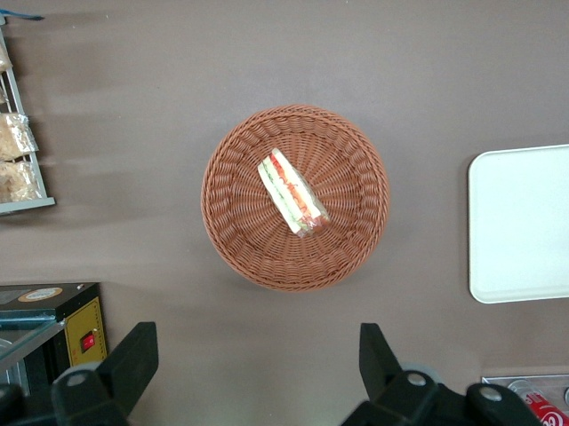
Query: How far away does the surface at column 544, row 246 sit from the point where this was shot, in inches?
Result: Roughly 23.4 in.
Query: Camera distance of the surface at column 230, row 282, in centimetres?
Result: Roughly 61.9 cm.
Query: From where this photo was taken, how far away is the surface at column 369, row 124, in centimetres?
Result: Roughly 57.0 cm.
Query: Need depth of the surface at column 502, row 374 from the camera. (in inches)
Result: Roughly 24.9 in.
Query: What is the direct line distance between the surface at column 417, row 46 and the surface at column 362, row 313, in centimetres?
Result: Roughly 46.0 cm.
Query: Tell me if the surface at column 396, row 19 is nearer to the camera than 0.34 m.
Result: No.
